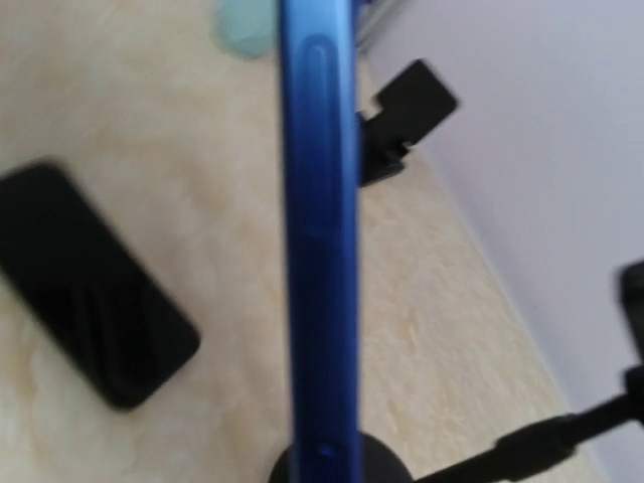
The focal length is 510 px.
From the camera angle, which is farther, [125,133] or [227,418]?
[125,133]

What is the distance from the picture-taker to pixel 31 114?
0.309 metres

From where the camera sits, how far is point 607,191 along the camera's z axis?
53.6 cm

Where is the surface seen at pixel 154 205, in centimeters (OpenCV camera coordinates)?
(-10.9, -2.4, 33.5)

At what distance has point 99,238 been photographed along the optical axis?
0.928 feet

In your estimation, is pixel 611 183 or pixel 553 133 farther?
pixel 553 133

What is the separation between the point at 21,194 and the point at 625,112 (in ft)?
1.928

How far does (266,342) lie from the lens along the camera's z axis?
1.078ft

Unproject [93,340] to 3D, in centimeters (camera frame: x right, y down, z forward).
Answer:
(-11.5, 5.1, 24.8)

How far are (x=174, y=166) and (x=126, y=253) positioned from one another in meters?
0.100

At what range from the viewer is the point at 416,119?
1.681 ft

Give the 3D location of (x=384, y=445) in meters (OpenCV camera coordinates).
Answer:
(0.044, 0.131, 0.317)

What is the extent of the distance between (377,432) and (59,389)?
210 mm

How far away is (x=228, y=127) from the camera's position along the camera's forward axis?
1.438ft

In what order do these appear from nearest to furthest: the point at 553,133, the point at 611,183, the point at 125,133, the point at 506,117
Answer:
the point at 125,133 → the point at 611,183 → the point at 553,133 → the point at 506,117

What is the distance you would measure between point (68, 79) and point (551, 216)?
1.732ft

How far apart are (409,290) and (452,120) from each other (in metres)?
0.320

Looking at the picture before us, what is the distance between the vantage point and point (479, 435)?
0.407 m

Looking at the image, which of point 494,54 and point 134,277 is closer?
point 134,277

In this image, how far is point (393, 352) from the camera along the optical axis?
1.321 feet

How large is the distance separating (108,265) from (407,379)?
0.240m

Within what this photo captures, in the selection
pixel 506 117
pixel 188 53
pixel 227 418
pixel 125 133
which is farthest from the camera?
pixel 506 117

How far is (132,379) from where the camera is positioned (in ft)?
0.821
